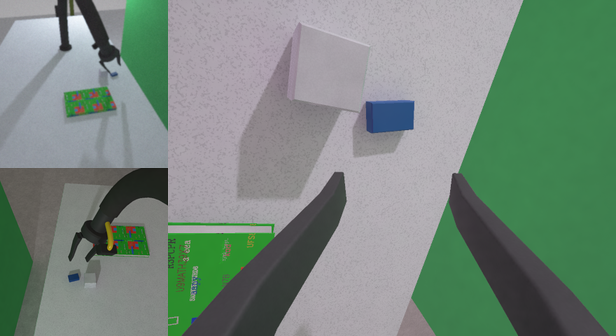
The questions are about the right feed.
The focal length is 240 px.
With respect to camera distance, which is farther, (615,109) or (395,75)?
(615,109)

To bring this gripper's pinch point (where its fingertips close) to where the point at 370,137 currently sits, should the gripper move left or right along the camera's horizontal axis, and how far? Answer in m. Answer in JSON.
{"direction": "left", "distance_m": 0.021}

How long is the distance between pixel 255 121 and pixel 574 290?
56.7 centimetres

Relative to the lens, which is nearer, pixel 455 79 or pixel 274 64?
pixel 274 64

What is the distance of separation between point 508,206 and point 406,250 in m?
0.414

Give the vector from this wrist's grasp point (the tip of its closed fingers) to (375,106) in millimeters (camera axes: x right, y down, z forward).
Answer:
(-15, -57, 37)

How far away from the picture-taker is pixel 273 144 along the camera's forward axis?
16.5cm

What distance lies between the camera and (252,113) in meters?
0.154

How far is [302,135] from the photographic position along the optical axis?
0.563ft

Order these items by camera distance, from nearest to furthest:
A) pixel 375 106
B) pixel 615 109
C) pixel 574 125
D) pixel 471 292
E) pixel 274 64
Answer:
pixel 274 64, pixel 375 106, pixel 615 109, pixel 574 125, pixel 471 292

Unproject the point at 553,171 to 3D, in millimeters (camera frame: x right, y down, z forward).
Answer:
(338, 7, 501)

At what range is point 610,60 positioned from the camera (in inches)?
17.66

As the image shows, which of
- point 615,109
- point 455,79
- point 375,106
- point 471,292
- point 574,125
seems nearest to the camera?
point 375,106

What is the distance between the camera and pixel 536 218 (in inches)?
20.18

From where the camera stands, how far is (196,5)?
0.418ft

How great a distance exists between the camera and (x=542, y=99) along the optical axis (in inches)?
21.53

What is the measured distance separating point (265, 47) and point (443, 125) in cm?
15.1

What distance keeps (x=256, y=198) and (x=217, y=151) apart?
0.040 meters

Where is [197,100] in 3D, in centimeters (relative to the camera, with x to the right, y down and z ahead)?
(-11.4, -4.0, 14.0)

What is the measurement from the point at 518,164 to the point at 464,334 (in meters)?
0.455

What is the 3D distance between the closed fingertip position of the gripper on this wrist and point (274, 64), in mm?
110

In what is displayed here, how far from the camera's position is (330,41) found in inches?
4.97

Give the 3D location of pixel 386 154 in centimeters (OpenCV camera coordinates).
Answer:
(-0.5, -1.2, 20.6)

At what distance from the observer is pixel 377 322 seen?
0.885 feet

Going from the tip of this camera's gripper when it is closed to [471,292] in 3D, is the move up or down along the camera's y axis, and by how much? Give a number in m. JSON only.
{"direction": "down", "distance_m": 0.310}

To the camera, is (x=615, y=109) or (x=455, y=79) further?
(x=615, y=109)

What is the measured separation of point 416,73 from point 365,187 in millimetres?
104
